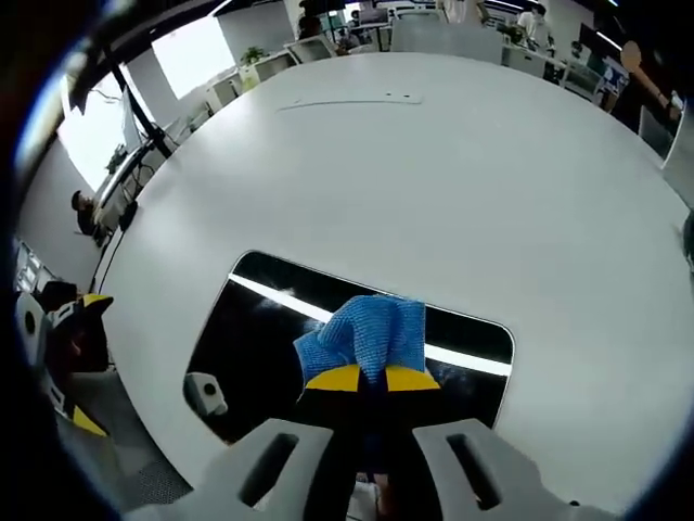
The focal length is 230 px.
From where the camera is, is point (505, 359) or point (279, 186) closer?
point (505, 359)

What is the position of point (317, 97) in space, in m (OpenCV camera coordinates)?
(-0.095, -0.362, 0.389)

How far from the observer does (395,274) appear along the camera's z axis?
0.542 feet

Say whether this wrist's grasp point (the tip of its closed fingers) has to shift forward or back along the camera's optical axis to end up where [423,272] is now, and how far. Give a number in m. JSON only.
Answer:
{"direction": "forward", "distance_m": 0.034}

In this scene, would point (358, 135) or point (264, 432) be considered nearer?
point (264, 432)

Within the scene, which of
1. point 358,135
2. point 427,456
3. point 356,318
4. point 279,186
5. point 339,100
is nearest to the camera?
point 427,456

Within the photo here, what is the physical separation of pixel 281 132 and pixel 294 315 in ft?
1.038

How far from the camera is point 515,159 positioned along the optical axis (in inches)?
8.24

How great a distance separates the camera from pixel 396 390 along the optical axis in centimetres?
8.4

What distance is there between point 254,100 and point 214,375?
0.748m

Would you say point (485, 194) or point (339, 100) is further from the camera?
point (339, 100)

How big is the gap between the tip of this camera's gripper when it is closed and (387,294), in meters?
0.044

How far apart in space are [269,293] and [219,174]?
0.869ft

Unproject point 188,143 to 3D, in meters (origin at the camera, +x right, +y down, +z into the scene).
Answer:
(-0.542, -0.380, 0.485)

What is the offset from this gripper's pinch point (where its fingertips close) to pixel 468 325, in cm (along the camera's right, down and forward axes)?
(5.8, -1.7, 0.5)

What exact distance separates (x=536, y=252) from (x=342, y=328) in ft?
0.552

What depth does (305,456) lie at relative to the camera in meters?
0.045

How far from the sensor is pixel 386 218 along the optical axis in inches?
7.53

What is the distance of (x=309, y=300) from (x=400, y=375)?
89mm

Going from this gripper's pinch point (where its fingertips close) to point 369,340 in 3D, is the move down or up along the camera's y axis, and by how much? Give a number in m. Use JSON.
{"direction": "up", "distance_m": 0.020}

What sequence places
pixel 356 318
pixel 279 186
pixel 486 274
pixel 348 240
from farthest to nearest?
pixel 279 186 → pixel 348 240 → pixel 486 274 → pixel 356 318

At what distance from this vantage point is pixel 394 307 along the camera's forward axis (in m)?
0.115

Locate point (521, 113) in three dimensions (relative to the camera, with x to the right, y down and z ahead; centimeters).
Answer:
(29.5, -27.9, 27.2)

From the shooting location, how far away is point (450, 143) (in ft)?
0.766

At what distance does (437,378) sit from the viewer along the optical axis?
120mm

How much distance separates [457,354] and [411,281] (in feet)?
0.199

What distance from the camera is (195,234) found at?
0.770 ft
